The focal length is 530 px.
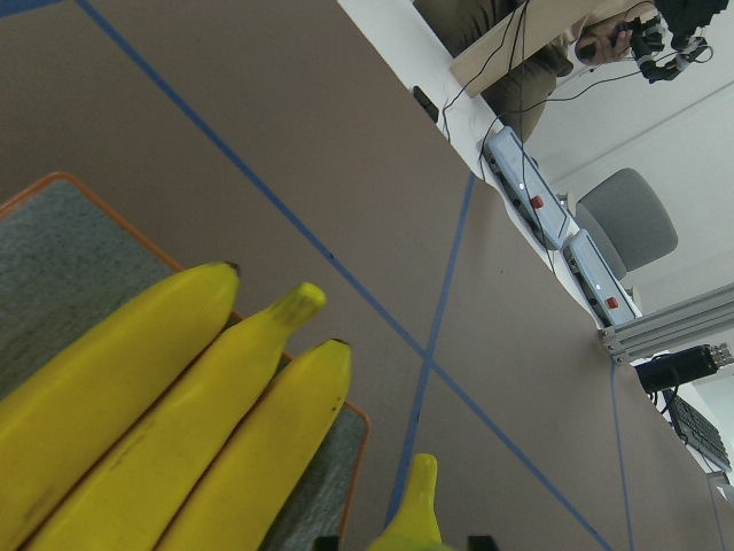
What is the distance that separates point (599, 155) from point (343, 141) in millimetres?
2541

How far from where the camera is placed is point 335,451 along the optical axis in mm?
288

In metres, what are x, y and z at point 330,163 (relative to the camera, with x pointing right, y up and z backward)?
(-0.032, 0.101, -0.472)

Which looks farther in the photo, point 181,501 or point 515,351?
point 515,351

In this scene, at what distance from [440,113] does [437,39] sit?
8.87 inches

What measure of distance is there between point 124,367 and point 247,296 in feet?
0.493

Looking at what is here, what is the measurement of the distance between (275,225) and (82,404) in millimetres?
224

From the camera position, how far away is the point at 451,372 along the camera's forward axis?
19.89 inches

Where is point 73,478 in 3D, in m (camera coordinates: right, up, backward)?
(-0.099, -0.068, -0.179)

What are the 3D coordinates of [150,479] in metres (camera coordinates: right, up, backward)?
(-0.080, -0.075, -0.198)

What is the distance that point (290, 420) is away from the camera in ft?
0.801

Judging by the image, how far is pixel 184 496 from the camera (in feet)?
0.684

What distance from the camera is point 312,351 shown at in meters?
0.262

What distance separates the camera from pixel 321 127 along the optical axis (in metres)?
0.480

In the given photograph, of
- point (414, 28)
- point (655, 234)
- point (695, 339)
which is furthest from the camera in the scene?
point (655, 234)

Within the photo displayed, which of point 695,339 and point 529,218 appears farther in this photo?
point 529,218

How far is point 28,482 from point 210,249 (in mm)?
191

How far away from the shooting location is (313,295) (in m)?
0.247

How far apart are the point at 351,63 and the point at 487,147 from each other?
1.954ft

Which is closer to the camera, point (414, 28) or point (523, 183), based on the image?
point (414, 28)

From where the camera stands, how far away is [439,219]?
0.595 meters

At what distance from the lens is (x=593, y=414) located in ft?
2.459

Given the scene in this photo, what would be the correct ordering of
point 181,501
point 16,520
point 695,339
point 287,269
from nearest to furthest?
point 16,520 → point 181,501 → point 287,269 → point 695,339
